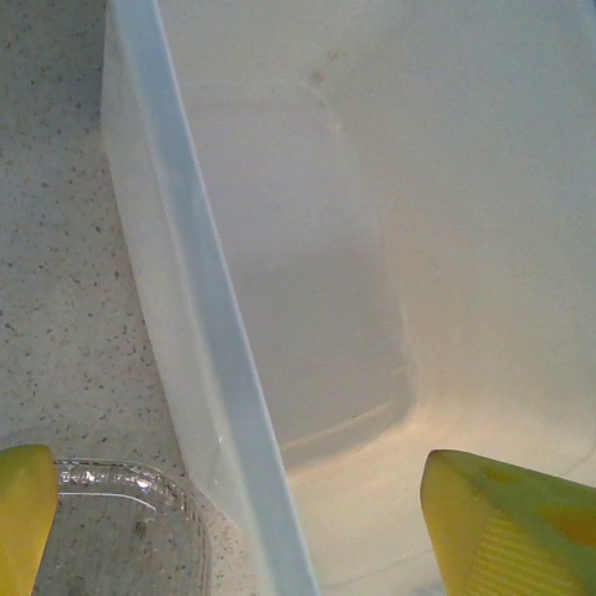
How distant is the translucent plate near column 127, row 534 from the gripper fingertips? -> About 22.1 cm from the translucent plate.
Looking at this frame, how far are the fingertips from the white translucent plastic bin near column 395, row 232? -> I estimate 29.3 cm.
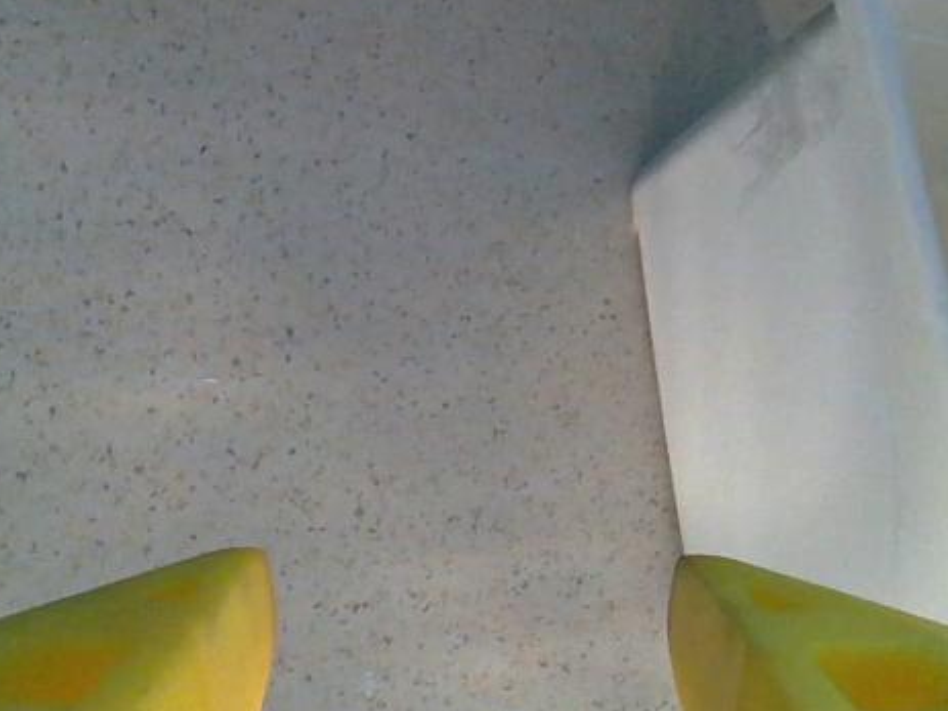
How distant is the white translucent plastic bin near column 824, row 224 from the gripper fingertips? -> About 25.8 cm from the white translucent plastic bin.
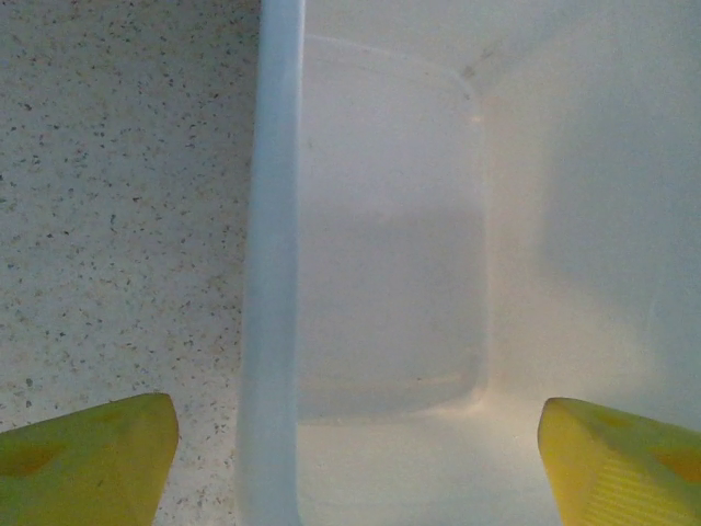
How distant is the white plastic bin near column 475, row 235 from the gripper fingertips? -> About 28.7 cm from the white plastic bin.
